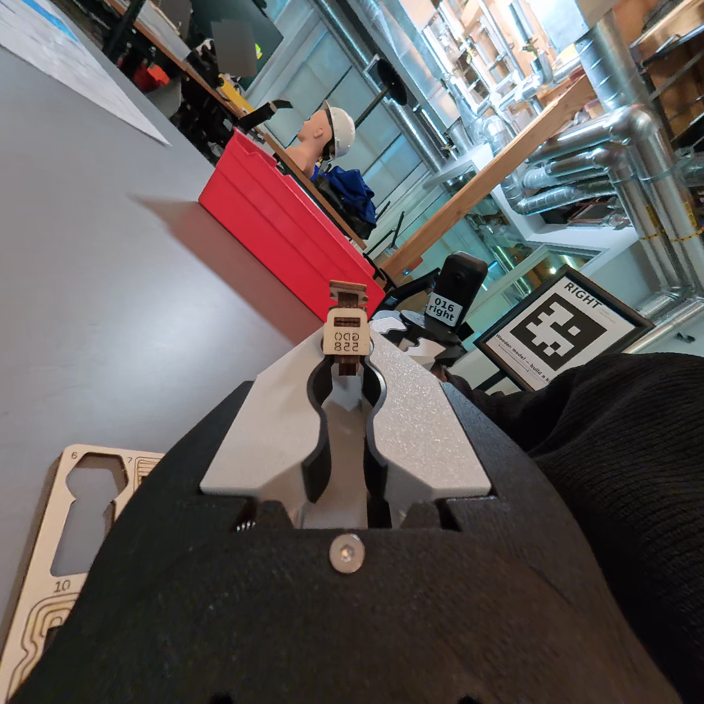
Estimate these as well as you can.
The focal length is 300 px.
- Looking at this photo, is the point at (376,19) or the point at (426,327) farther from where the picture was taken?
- The point at (376,19).
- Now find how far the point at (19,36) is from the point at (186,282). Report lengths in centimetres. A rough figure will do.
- 36 cm.
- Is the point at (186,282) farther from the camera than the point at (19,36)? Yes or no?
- No.
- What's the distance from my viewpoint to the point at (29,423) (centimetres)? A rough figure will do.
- 11 cm.
